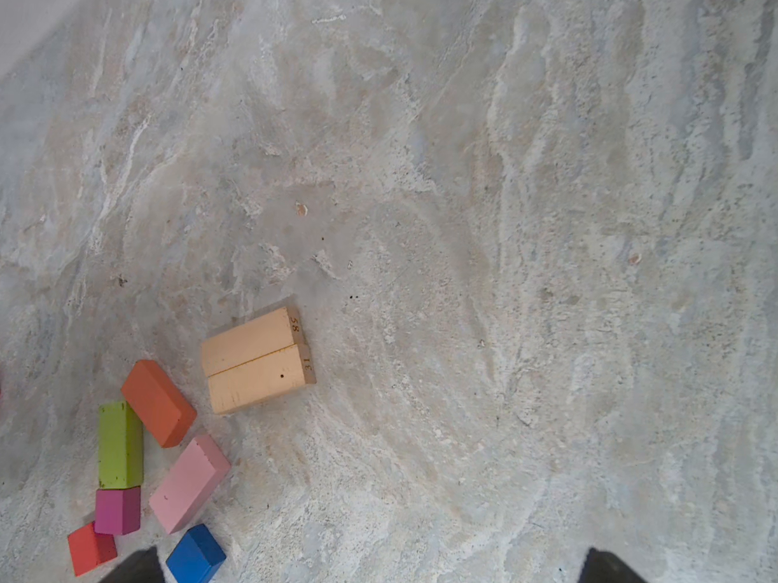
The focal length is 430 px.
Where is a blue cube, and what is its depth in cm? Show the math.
Position in the image: (197, 555)
Edge pixels: (176, 546), (214, 574)
Size in the image = √((214 − 176)² + (574 − 546)²) = 47 px
Actual size ≈ 3.3 cm
Depth = focal length × actual size ÷ size in the image = 430 × 3.3 ÷ 47 = 30.2 cm
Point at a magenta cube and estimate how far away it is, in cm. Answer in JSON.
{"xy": [117, 502], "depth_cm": 31.6}
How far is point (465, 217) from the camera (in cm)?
25.1
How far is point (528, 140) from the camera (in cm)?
24.1
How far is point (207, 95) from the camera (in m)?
0.34
